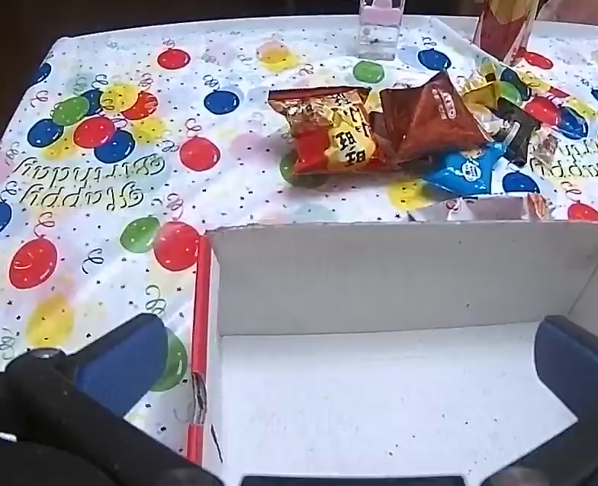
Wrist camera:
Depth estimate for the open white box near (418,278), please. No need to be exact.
roughly 38 centimeters
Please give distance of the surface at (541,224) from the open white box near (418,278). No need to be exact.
roughly 9 centimeters
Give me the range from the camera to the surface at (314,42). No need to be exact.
roughly 69 centimeters
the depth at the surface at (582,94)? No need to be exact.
roughly 65 centimeters
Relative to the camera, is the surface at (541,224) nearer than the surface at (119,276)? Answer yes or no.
yes
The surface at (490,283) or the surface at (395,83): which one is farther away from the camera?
the surface at (395,83)
